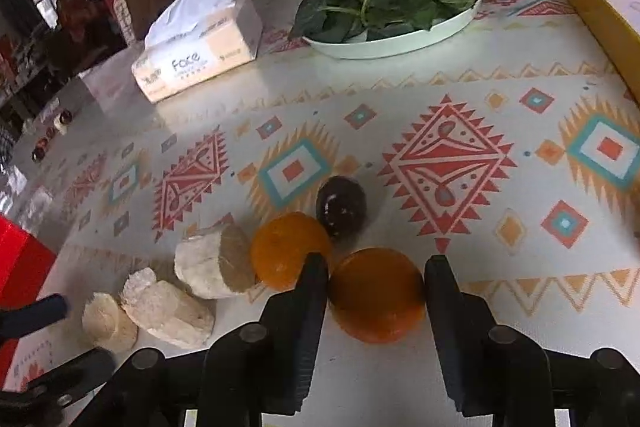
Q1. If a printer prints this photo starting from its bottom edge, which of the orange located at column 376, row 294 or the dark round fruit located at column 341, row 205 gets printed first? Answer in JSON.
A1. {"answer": "the orange"}

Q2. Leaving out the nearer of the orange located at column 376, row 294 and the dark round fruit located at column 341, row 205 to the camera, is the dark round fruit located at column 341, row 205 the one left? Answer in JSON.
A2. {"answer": "yes"}

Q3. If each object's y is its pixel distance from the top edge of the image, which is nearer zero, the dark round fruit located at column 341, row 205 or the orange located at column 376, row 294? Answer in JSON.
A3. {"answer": "the dark round fruit"}

